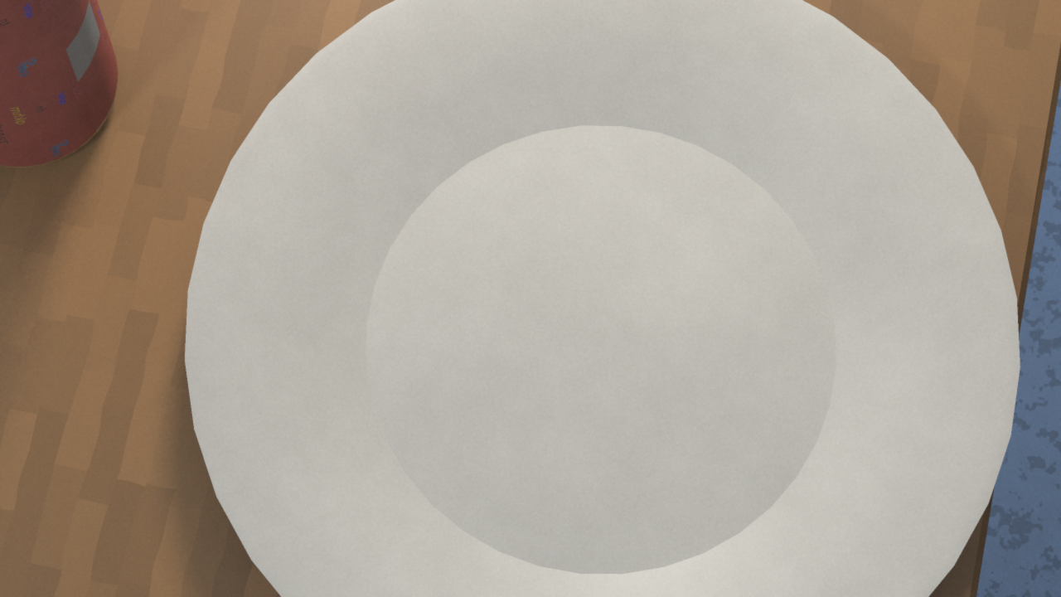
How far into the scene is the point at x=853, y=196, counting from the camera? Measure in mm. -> about 804 mm
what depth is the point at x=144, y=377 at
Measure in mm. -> about 796 mm
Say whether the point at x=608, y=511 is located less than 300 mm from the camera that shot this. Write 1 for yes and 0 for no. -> 0
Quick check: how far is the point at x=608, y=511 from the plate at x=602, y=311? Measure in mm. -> about 57 mm
